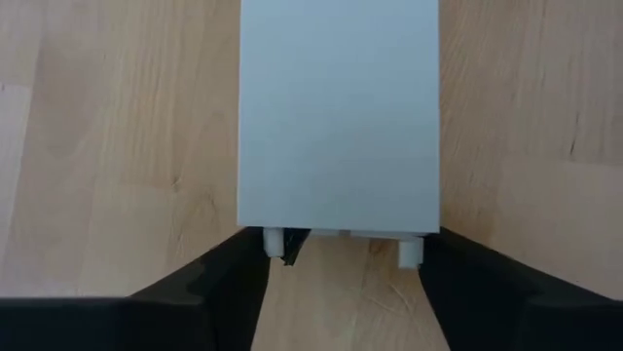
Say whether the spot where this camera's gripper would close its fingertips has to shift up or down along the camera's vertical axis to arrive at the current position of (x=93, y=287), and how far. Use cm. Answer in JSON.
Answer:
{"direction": "down", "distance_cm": 3.2}

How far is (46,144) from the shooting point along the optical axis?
15.3 cm

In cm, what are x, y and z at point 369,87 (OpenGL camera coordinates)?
(1.3, 2.2, -7.6)

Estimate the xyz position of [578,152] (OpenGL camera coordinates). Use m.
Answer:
(0.099, 0.010, -0.116)

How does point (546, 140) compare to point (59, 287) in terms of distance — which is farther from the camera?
point (59, 287)

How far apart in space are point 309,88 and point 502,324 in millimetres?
67

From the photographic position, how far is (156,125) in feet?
0.472

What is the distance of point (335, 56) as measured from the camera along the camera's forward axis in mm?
77

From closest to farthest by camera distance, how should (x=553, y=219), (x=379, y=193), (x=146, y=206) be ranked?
(x=379, y=193)
(x=553, y=219)
(x=146, y=206)

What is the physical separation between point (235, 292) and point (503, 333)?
0.189 feet

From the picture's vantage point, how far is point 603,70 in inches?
4.56

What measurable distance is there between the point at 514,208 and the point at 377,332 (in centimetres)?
7.2

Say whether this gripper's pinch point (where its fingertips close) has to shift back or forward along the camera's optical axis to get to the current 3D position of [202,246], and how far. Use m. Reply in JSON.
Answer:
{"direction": "forward", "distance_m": 0.030}

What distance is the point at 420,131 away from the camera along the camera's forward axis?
0.076 meters

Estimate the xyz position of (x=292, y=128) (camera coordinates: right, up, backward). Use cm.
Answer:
(-0.5, 1.2, -7.8)

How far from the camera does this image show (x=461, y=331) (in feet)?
0.252

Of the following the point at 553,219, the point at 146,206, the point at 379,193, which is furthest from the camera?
the point at 146,206

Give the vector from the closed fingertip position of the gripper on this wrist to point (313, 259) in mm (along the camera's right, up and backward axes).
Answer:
(-10, -15, -22)

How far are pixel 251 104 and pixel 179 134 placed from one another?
77 mm

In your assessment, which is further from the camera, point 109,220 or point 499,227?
point 109,220

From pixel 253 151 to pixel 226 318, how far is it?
0.039 metres

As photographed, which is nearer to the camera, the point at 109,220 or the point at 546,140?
the point at 546,140

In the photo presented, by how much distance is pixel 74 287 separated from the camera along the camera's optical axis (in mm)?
149

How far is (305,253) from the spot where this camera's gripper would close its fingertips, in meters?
0.029

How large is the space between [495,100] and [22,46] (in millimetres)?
222

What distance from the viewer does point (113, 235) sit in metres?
0.146

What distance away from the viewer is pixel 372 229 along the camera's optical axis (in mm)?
76
